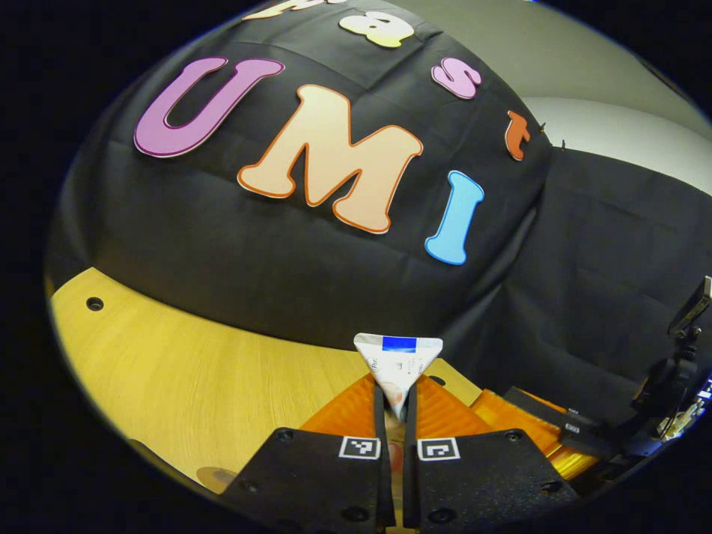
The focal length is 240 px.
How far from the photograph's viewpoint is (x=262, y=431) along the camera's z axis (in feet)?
0.777

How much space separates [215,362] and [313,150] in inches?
18.37

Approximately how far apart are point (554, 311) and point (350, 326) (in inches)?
24.36

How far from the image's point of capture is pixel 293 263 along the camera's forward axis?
0.469 m

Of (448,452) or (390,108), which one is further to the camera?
(390,108)

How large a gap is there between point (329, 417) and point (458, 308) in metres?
0.670

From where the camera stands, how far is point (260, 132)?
36.3 centimetres

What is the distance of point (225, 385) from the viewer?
0.980 ft

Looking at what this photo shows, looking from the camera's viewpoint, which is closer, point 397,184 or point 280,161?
point 280,161

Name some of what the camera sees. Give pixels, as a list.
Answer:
- mounted phone [692,305]

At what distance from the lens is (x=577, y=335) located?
44.5 cm

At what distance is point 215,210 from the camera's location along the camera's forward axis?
38.7 centimetres

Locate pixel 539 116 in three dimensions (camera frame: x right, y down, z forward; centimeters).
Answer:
(85.9, -90.8, 71.1)

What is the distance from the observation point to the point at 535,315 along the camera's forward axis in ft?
1.959

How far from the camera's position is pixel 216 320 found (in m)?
0.456

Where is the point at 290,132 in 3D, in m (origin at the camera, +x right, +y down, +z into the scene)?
(-0.140, -0.288, 0.381)

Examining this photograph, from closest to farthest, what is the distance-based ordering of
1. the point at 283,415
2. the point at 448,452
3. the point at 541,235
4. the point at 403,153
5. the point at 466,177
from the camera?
the point at 448,452 → the point at 283,415 → the point at 403,153 → the point at 466,177 → the point at 541,235

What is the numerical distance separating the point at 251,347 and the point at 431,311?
465 millimetres
